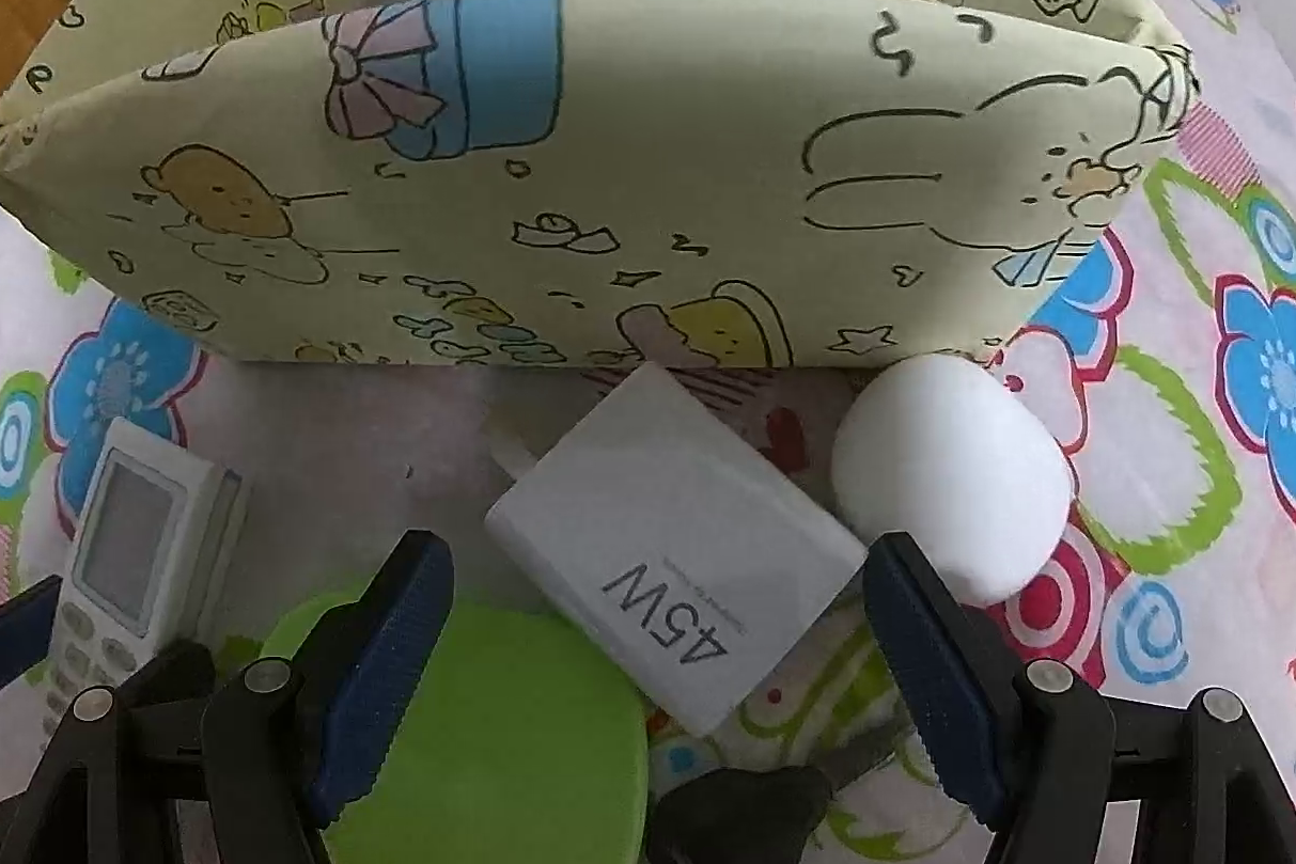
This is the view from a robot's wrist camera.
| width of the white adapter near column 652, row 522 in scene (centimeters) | 5.5 |
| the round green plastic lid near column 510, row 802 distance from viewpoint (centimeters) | 10.9 |
